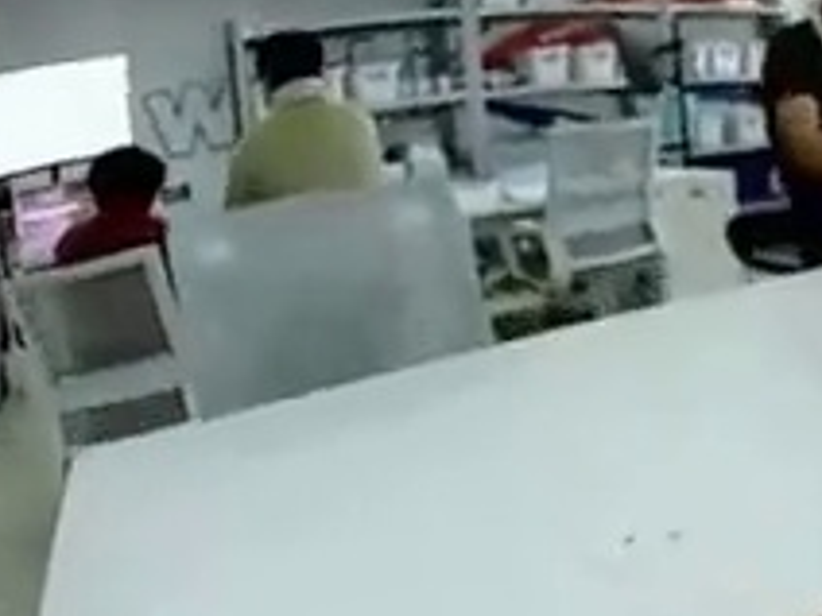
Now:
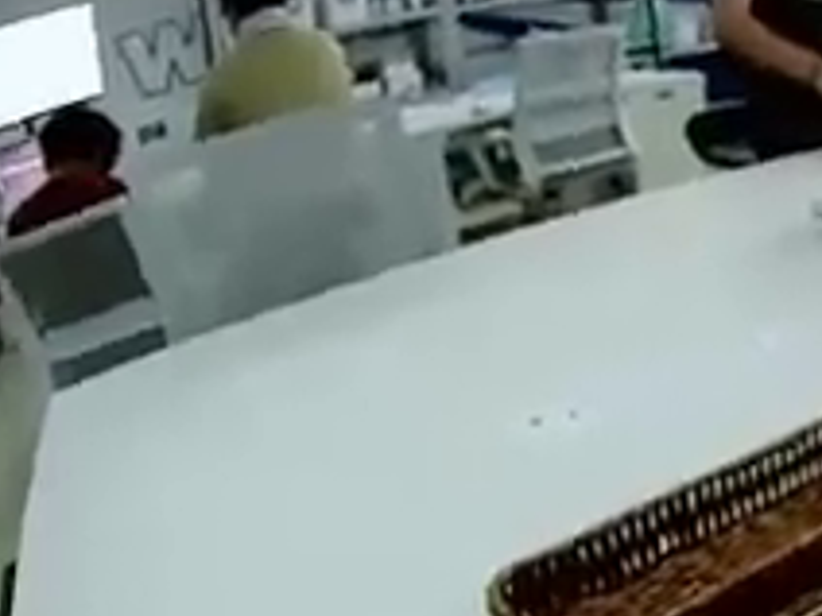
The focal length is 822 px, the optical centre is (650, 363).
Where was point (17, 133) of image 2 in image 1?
[41, 178]
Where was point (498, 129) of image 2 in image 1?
[528, 220]
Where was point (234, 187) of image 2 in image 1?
[263, 260]
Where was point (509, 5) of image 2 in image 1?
[537, 94]
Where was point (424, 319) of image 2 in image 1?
[484, 416]
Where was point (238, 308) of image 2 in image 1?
[271, 386]
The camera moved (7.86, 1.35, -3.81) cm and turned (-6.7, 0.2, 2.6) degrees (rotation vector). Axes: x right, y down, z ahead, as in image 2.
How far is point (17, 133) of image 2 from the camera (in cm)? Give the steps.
Match in image 1: (41, 178)
Lens distortion: too large to triangulate
Depth by eye ≈ 215.6 cm
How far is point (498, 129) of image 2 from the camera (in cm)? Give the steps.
Match in image 1: (528, 220)
Lens distortion: too large to triangulate
Depth by eye ≈ 297.3 cm
